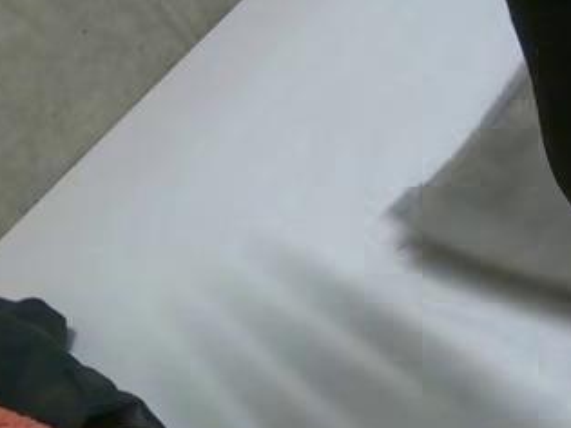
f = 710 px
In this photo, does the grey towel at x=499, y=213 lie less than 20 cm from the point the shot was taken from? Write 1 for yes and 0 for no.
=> 0
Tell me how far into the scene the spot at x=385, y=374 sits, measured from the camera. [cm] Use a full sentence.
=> The spot at x=385, y=374 lies at roughly 27.5 cm from the camera.
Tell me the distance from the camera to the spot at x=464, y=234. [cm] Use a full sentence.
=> The camera sees the spot at x=464, y=234 at a depth of 29.9 cm.
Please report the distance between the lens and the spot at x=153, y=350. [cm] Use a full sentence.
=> The distance between the lens and the spot at x=153, y=350 is 37.0 cm.
